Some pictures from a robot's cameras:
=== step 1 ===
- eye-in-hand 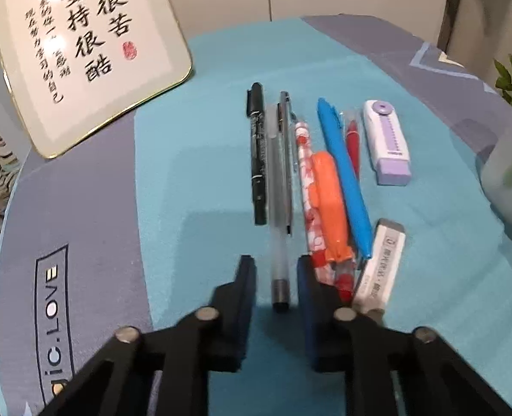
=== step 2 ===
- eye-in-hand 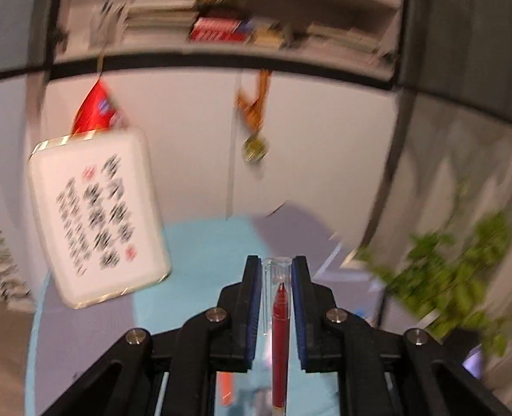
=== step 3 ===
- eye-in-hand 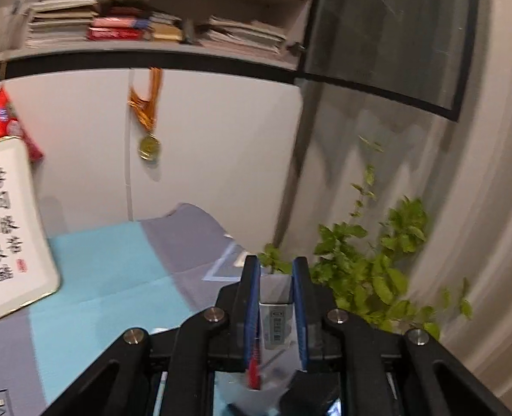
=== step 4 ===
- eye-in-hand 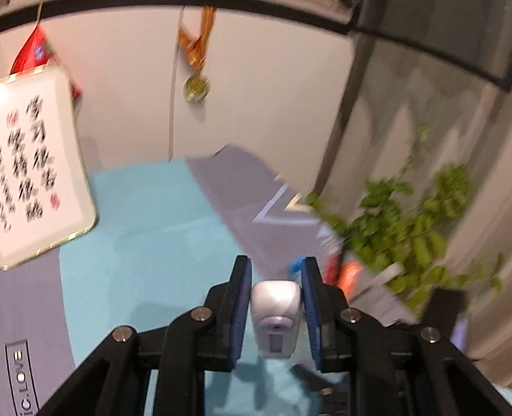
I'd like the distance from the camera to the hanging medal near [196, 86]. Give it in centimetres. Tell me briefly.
The hanging medal near [196, 86] sits about 57.8 centimetres away.

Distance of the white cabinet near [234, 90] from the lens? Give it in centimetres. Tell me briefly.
Depth: 64.2 centimetres.

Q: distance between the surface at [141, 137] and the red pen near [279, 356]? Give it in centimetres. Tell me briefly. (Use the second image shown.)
I'd say 36.8 centimetres.

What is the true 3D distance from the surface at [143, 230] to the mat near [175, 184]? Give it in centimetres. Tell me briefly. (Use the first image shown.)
It comes to 3.8 centimetres.

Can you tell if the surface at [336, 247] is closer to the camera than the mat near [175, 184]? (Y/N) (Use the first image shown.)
Y

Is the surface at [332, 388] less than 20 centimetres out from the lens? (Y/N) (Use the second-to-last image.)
Y

